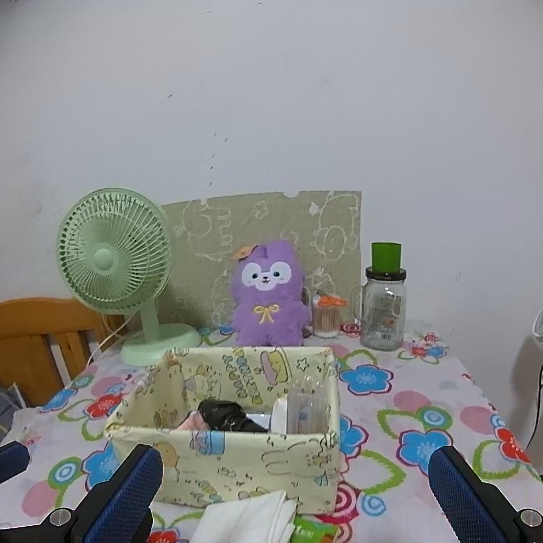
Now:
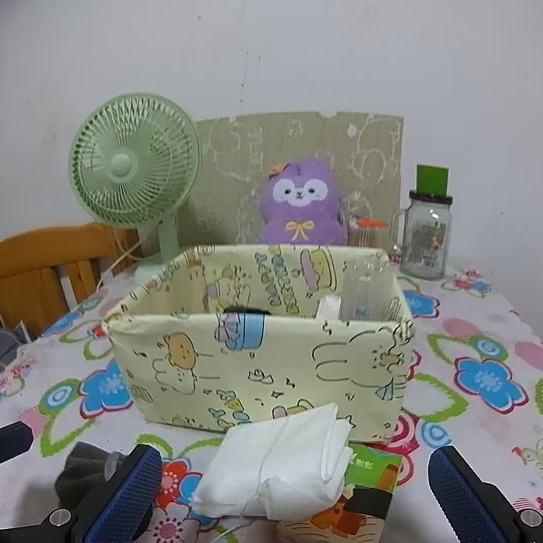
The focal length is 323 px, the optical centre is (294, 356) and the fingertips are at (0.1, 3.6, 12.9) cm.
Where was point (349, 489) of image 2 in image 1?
out of view
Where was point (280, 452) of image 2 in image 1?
[241, 528]
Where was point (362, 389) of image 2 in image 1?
[303, 479]
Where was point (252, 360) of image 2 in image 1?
[219, 461]
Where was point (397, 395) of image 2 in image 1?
[331, 481]
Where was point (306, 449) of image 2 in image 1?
[259, 527]
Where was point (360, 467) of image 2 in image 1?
[303, 536]
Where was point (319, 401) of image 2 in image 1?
[272, 487]
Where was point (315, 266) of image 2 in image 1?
[273, 365]
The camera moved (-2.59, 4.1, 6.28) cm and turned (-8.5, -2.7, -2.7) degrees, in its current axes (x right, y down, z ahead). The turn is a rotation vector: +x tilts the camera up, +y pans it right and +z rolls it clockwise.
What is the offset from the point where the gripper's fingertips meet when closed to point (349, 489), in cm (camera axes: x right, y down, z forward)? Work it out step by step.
Same point in image 1: out of view, so can't triangulate
Estimated depth: about 16.5 cm
Right of the camera: about 3.0 cm
Down from the camera: about 7.3 cm
From the fingertips = (right, down, depth) - fingertips = (3.0, 7.3, 16.5) - (0.1, 3.6, 12.9) = (2.9, 3.7, 3.6) cm
Between the fingers? no
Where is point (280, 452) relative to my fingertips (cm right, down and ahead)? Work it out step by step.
Same point in image 1: (241, 528)
Lens distortion: too large to triangulate
Estimated depth: about 16.2 cm
Right of the camera: about -0.7 cm
Down from the camera: about 5.0 cm
From the fingertips = (right, down, depth) - fingertips = (-0.7, 5.0, 16.2) - (0.1, 3.6, 12.9) = (-0.8, 1.4, 3.3) cm
Between the fingers? no
